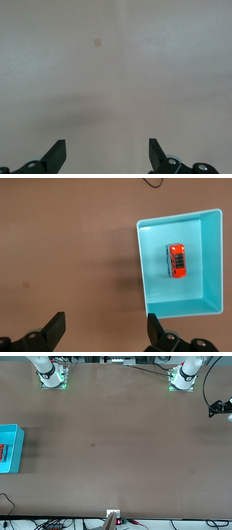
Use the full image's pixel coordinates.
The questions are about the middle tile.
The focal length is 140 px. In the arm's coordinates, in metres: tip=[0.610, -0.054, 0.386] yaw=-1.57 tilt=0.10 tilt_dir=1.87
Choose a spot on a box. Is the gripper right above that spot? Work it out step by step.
Box: pixel (214, 261)
Going straight down, the gripper lands at: (122, 266)
Gap right in the picture ≈ 0.302 m
Gap up in the picture ≈ 0.027 m
Picture right, in the arm's axes = (cos(yaw), sin(yaw)) = (cos(-1.57), sin(-1.57)) = (0.001, -1.000)
Picture up, in the arm's axes = (-sin(yaw), cos(yaw)) = (1.000, 0.001)
Move = gap right × picture right + gap up × picture up = 0.302 × (0.001, -1.000) + 0.027 × (1.000, 0.001) = (0.027, -0.302) m
Goal = tip + move = (0.610, -0.054) + (0.027, -0.302) = (0.637, -0.356) m
Length of the move = √(0.027² + (-0.302)²) = 0.303 m
Lined up (within 0.02 m)? 0.303 ≥ 0.02, so no
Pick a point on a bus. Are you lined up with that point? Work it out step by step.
Bus: pixel (176, 260)
Going straight down, the gripper lands at: (122, 266)
Gap right in the picture ≈ 0.183 m
Gap up in the picture ≈ 0.029 m
Picture right, in the arm's axes = (cos(yaw), sin(yaw)) = (cos(-1.57), sin(-1.57)) = (0.001, -1.000)
Picture up, in the arm's axes = (-sin(yaw), cos(yaw)) = (1.000, 0.001)
Move = gap right × picture right + gap up × picture up = 0.183 × (0.001, -1.000) + 0.029 × (1.000, 0.001) = (0.029, -0.183) m
Goal = tip + move = (0.610, -0.054) + (0.029, -0.183) = (0.639, -0.237) m
Length of the move = √(0.029² + (-0.183)²) = 0.185 m
Lined up (within 0.02 m)? 0.185 ≥ 0.02, so no
